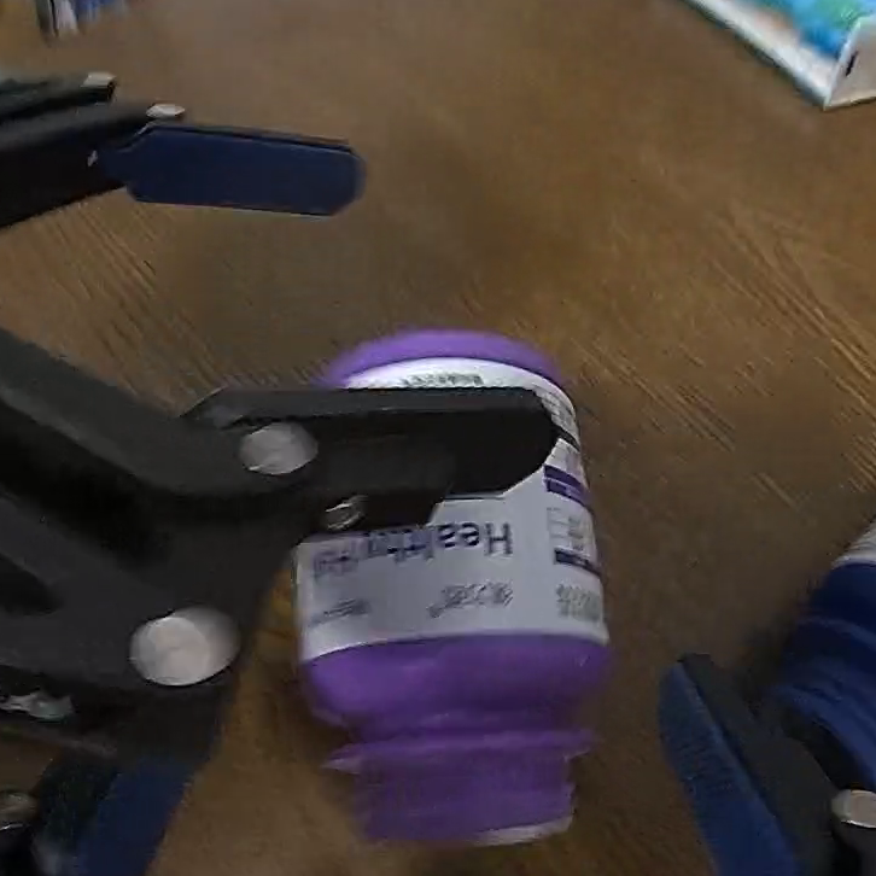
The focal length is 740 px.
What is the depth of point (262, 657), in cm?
18.3
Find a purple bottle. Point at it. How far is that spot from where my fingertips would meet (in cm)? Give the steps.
Where the fingertips would meet: pixel (441, 667), depth ~ 12.9 cm
Purple bottle: pixel (455, 642), depth ~ 12.0 cm
Forward = object depth - fingertip depth = 12.0 - 12.9 = -0.9 cm
Right of the fingertips ~ 0.2 cm
Down from the fingertips ~ -0.7 cm
Distance = sqrt(forward**2 + right**2 + down**2) = sqrt((-0.9)**2 + 0.2**2 + (-0.7)**2) = 1.2 cm
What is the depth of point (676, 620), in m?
0.181
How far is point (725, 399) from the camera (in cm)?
21.0
